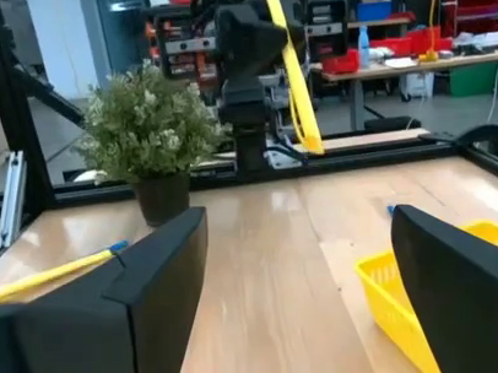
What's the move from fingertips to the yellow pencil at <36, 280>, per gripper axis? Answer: 10 inches to the left, then 9 inches down, then 11 inches forward.
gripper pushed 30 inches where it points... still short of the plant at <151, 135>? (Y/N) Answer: N.
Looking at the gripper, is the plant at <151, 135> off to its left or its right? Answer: Left.
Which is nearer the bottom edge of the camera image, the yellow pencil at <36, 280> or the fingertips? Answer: The yellow pencil at <36, 280>.
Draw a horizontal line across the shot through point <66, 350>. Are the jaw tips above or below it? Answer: Above.
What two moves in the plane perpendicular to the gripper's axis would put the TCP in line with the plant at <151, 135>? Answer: 6 inches to the left, then 4 inches down.
